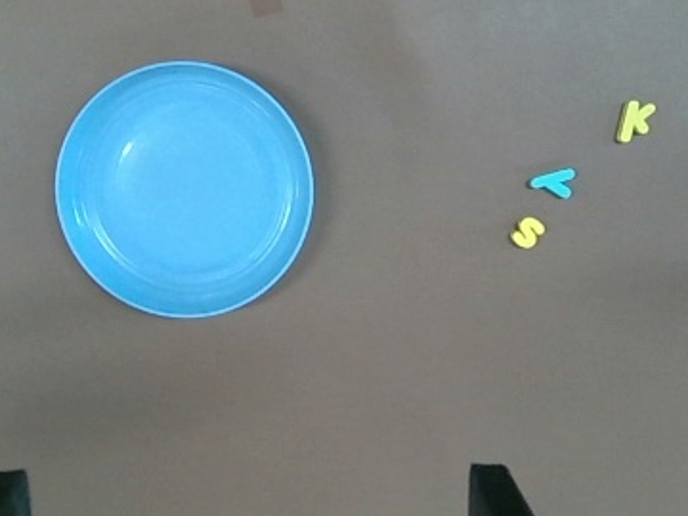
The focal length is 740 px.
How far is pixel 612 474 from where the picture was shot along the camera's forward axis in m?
0.647

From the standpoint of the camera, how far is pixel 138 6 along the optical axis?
55.3cm

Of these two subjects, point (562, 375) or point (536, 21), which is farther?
point (562, 375)

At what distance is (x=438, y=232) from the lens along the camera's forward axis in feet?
1.969

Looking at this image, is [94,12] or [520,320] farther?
[520,320]

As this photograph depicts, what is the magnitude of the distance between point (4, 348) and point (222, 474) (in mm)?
208

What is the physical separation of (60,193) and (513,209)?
355 millimetres

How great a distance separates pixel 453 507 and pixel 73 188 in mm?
408

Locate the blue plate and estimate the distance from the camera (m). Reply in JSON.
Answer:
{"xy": [186, 190], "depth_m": 0.579}

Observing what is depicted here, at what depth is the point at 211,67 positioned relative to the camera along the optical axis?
544 millimetres

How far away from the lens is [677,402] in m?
0.639

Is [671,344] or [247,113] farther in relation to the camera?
[671,344]

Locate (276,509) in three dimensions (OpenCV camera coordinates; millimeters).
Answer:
(-58, 210, 635)

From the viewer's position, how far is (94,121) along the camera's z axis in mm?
550

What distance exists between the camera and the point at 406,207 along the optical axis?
0.595m

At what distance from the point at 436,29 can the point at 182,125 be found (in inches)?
8.35

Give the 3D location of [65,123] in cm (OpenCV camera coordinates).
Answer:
(-22.0, -10.6, 56.6)

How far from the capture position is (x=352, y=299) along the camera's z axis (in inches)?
23.85
